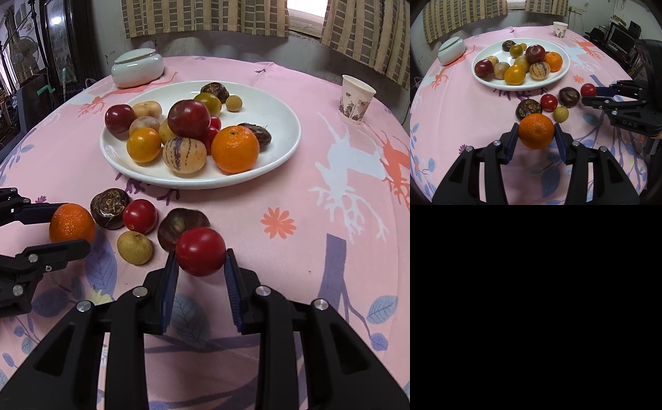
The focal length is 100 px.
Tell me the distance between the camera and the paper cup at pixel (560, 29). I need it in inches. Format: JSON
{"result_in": 13.9}
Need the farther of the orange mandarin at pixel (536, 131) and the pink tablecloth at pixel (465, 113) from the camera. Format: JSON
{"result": "pink tablecloth"}
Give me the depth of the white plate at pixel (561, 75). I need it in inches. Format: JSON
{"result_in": 7.0}
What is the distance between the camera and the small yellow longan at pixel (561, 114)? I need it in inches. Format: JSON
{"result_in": 5.8}
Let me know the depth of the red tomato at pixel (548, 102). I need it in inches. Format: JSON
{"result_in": 6.2}
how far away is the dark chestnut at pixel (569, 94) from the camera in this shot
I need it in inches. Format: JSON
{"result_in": 6.8}
